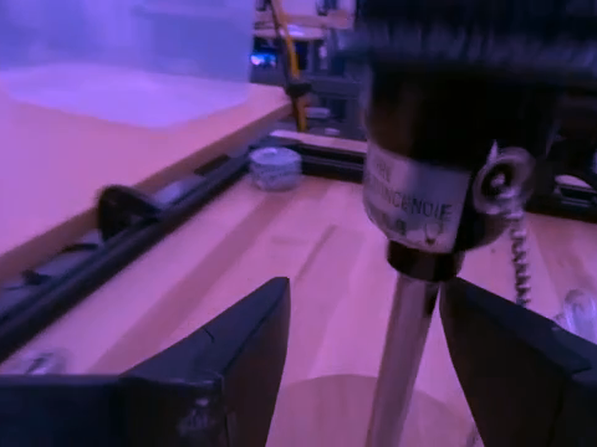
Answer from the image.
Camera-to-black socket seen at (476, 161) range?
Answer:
77 millimetres
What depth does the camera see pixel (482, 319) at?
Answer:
79 millimetres
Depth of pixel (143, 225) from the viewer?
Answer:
380 millimetres
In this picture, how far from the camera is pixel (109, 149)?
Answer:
530 millimetres
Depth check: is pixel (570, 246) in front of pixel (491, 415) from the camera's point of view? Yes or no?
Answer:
no
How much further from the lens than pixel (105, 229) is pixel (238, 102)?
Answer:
373 millimetres
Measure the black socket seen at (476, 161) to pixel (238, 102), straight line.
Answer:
724 millimetres
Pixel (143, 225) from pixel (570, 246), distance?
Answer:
414 millimetres
